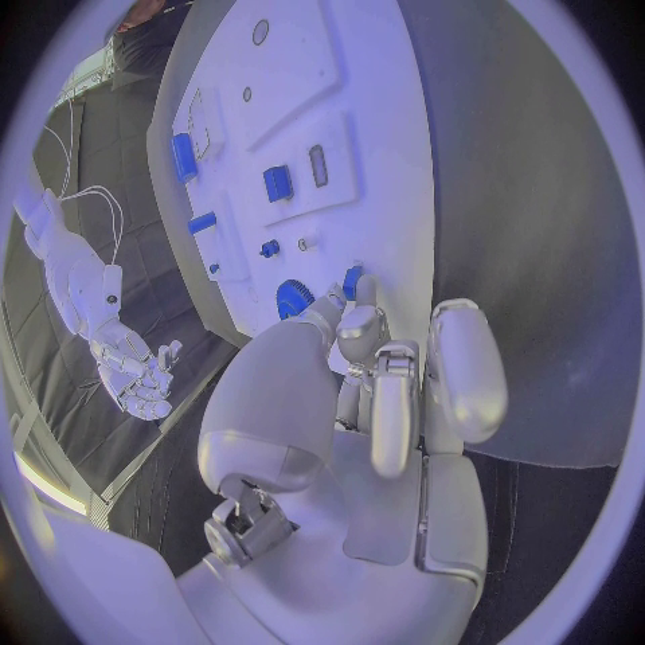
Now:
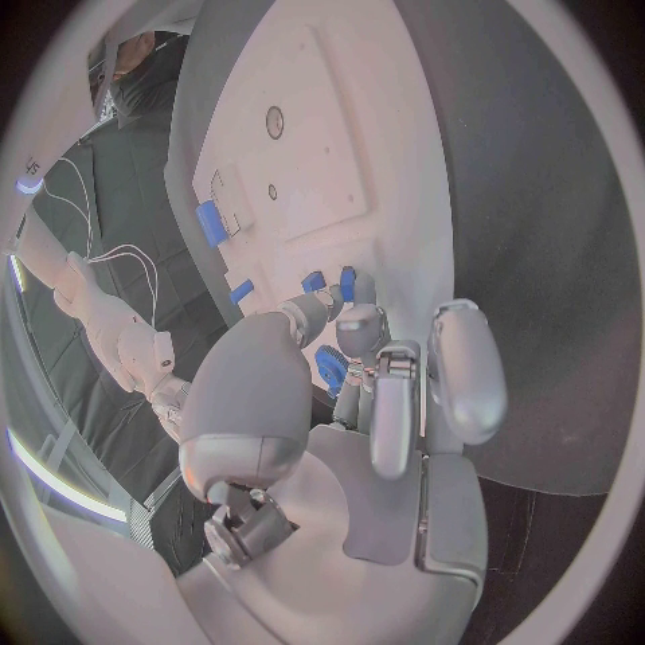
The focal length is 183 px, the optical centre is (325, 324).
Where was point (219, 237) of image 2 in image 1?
[188, 168]
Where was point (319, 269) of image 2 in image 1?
[284, 164]
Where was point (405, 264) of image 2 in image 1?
[377, 133]
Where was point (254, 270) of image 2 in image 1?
[219, 201]
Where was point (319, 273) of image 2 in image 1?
[283, 166]
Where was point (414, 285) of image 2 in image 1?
[388, 157]
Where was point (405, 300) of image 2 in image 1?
[378, 179]
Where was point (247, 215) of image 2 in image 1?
[220, 133]
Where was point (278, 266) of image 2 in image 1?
[243, 184]
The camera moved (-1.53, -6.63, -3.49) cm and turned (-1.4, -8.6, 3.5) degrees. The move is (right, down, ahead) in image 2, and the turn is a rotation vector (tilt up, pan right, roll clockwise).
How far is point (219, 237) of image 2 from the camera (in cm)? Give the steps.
Match in image 1: (188, 168)
Lens distortion: too large to triangulate
Depth by eye ≈ 25.1 cm
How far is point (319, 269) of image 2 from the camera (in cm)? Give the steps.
Match in image 1: (284, 164)
Lens distortion: too large to triangulate
Depth by eye ≈ 16.4 cm
